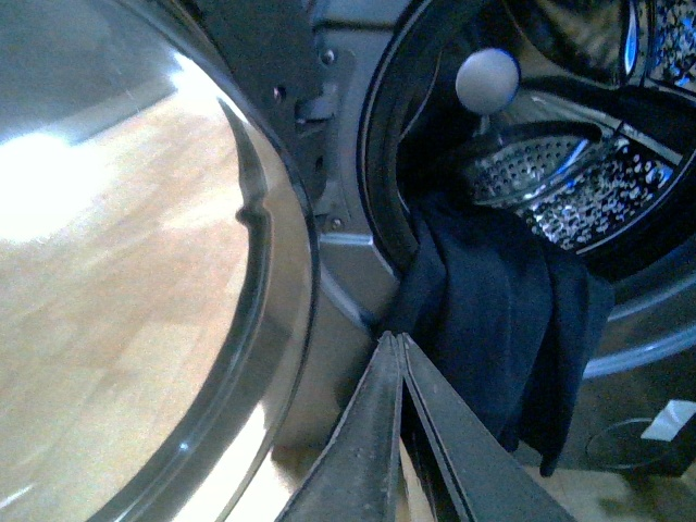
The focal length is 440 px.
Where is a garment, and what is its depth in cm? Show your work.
Pixel: (495, 315)
Opposite edges: (396, 297), (586, 365)
Size in pixels = √((586 - 396)² + (365 - 297)²) = 202 px
Actual size ≈ 22.2 cm
Depth = focal length × actual size / size in pixels = 440 × 22.2 / 202 = 48.4 cm
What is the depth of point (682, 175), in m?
0.476
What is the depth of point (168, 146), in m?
0.200
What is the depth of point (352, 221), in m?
0.418
